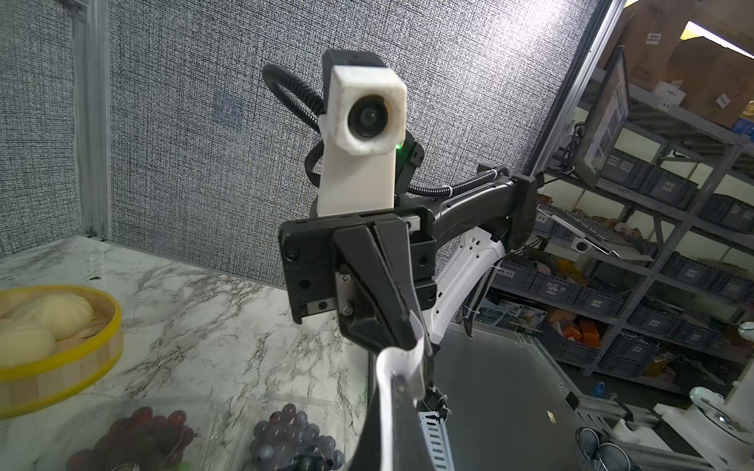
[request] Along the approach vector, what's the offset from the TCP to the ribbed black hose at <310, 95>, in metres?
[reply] I'd say 0.103 m.
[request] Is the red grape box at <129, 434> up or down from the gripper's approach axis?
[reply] In the end effector's frame, pointing straight at the red grape box at <129, 434> requires the gripper to move down.
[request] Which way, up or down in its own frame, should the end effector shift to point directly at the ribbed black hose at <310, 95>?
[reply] In gripper coordinates, the vertical direction toward the ribbed black hose at <310, 95> is up.
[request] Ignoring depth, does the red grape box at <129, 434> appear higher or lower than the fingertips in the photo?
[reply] In the photo, the red grape box at <129, 434> appears lower than the fingertips.
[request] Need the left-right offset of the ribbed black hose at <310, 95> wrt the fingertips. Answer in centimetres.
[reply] For the ribbed black hose at <310, 95>: 4.2 cm left.
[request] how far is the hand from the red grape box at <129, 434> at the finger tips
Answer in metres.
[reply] The red grape box at <129, 434> is 0.335 m away.
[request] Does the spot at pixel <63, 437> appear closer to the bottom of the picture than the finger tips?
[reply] Yes.
